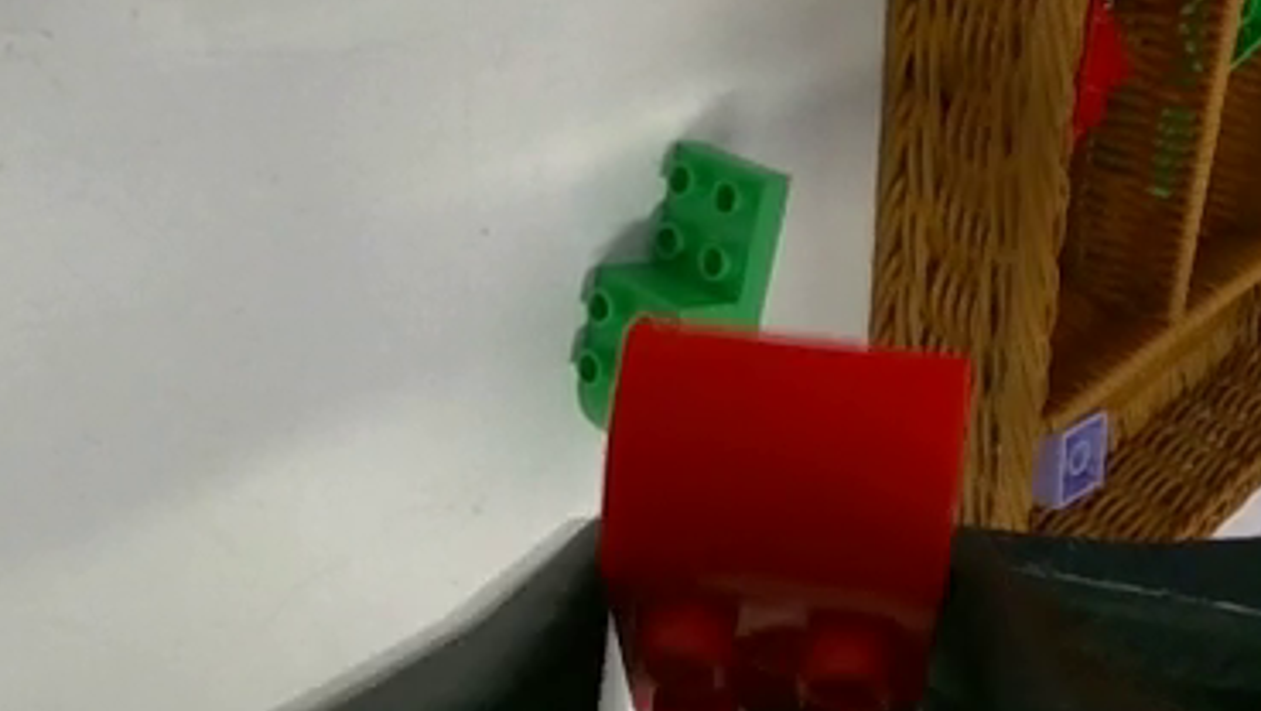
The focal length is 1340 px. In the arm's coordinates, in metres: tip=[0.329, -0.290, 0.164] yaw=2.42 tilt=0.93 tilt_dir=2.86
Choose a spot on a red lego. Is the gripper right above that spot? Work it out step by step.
Red lego: at (784, 473)
Going straight down, the gripper lands at: (139, 192)
Offset right in the picture ≈ -0.014 m (measured parallel to the ground, though from here the point appears right of the landing spot)
Offset up in the picture ≈ 0.022 m (measured parallel to the ground, though from here the point appears below the landing spot)
Picture right, in the arm's axes = (cos(yaw), sin(yaw)) = (cos(2.42), sin(2.42)) = (-0.751, 0.661)
Picture up, in the arm's axes = (-sin(yaw), cos(yaw)) = (-0.661, -0.751)
Move = offset right × picture right + offset up × picture up = -0.014 × (-0.751, 0.661) + 0.022 × (-0.661, -0.751) = (-0.004, -0.026) m
New position = tip + move = (0.329, -0.290) + (-0.004, -0.026) = (0.325, -0.316) m
Length of the move = √((-0.004)² + (-0.026)²) = 0.026 m
Lined up (within 0.02 m)? 0.026 ≥ 0.02, so no
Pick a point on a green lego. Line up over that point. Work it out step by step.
Green lego: at (715, 234)
Going straight down, the gripper lands at: (139, 192)
Offset right in the picture ≈ 0.123 m
Offset up in the picture ≈ -0.044 m
Picture right, in the arm's axes = (cos(yaw), sin(yaw)) = (cos(2.42), sin(2.42)) = (-0.751, 0.661)
Picture up, in the arm's axes = (-sin(yaw), cos(yaw)) = (-0.661, -0.751)
Move = offset right × picture right + offset up × picture up = 0.123 × (-0.751, 0.661) + (-0.044) × (-0.661, -0.751) = (-0.063, 0.114) m
New position = tip + move = (0.329, -0.290) + (-0.063, 0.114) = (0.266, -0.176) m
Length of the move = √((-0.063)² + 0.114²) = 0.130 m
Lined up before moving (within 0.02 m)? 0.130 ≥ 0.02, so no
